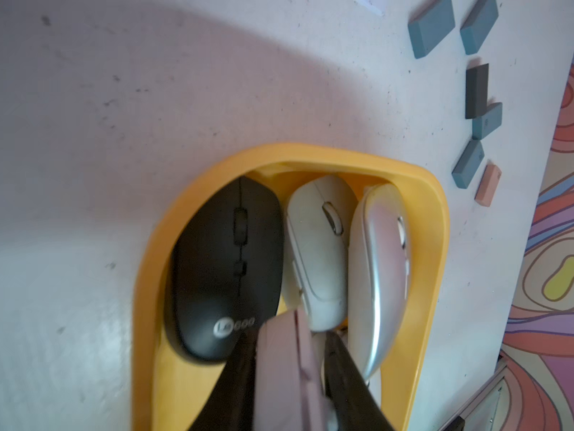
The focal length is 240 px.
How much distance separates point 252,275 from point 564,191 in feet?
2.093

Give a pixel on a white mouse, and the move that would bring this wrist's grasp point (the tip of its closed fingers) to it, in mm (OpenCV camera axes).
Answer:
(318,253), offset (16, -29, 39)

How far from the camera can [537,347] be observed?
49.8 centimetres

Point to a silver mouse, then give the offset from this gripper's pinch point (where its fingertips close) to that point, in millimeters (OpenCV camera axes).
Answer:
[378,268], offset (44, -24, 24)

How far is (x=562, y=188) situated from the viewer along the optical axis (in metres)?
0.449

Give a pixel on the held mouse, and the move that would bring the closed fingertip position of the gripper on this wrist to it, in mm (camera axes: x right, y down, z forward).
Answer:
(281, 372), offset (-3, -2, -19)

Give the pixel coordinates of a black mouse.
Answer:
(225, 268)

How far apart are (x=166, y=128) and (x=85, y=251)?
65mm

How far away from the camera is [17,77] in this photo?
0.090m

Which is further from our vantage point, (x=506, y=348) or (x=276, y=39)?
(x=506, y=348)

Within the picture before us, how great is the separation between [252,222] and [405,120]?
0.529 feet

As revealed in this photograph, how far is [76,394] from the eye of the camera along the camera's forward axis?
0.404ft

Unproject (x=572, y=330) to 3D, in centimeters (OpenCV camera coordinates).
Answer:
(55.0, 20.7, 45.5)

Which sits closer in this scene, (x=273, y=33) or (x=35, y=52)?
(x=35, y=52)

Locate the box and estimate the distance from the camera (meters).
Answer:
[430, 231], 0.147 meters

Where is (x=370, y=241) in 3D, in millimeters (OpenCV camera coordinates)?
(42, 12, 120)

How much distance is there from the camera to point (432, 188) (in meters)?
0.133

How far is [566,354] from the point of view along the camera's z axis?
465 millimetres

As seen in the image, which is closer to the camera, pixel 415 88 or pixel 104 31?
pixel 104 31

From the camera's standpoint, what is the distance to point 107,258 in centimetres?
11.6

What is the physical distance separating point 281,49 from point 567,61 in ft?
1.707

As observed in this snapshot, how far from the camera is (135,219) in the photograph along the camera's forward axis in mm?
119
